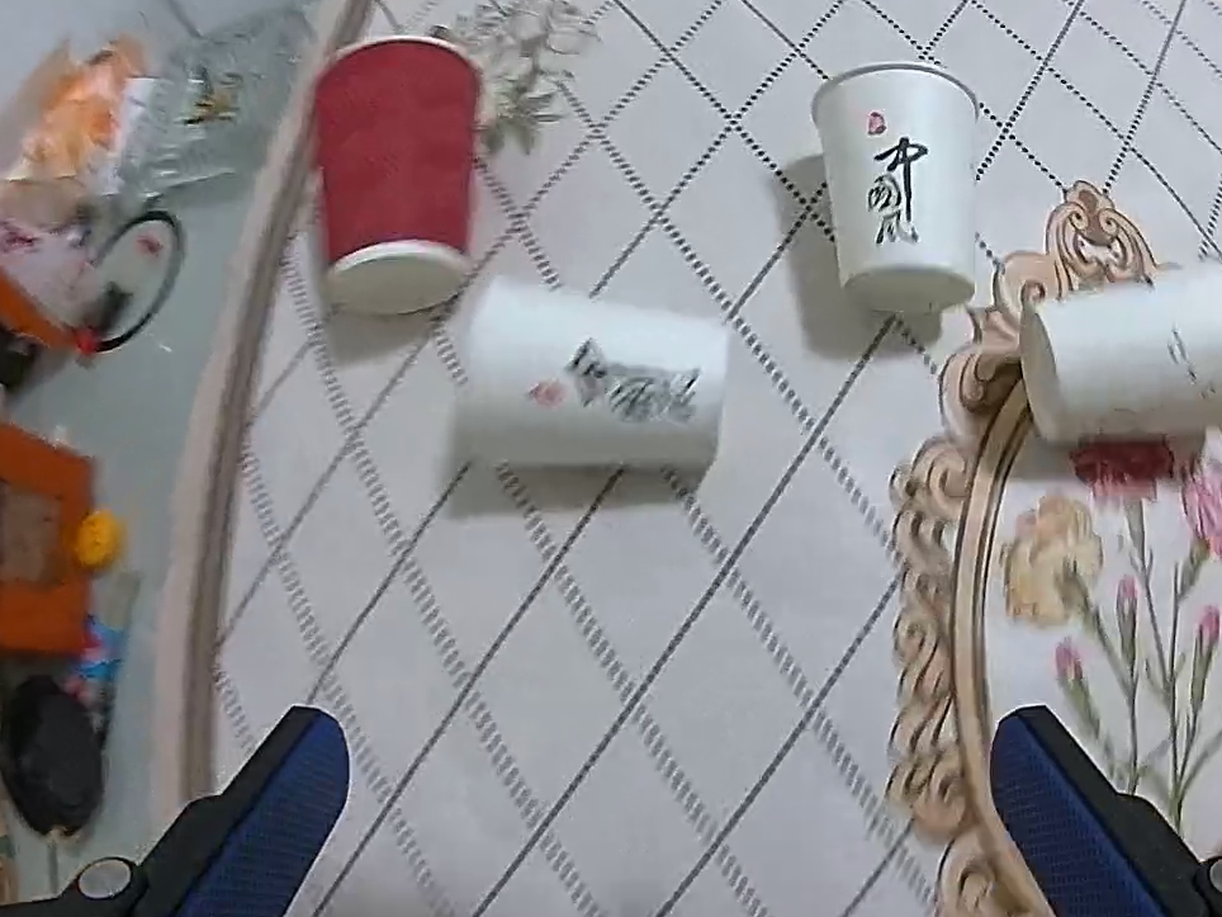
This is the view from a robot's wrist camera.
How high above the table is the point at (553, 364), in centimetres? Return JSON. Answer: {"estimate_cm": 6.4}
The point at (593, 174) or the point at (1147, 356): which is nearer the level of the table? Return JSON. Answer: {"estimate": "point at (593, 174)"}
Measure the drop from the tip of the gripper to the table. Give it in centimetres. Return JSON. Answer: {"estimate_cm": 16.5}
